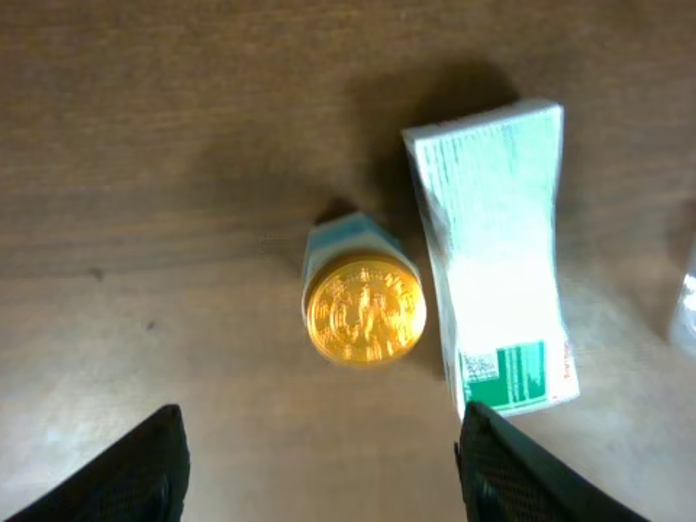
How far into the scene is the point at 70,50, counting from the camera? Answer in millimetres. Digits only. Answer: 164
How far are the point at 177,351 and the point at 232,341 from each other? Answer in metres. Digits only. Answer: 0.025
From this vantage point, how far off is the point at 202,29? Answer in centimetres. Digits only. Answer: 16.6
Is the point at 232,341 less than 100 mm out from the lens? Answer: No.
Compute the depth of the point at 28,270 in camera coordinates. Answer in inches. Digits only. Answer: 7.5
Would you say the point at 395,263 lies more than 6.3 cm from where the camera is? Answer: Yes.
